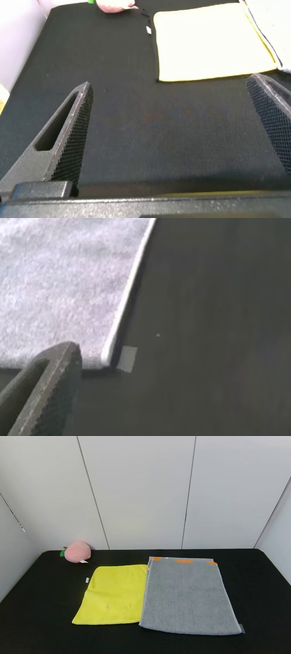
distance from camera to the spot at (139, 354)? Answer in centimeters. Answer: ~40.5 centimetres
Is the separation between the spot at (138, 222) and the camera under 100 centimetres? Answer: yes
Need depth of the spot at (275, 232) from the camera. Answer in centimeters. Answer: ~54.7 centimetres
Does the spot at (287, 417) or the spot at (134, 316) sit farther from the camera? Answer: the spot at (134, 316)
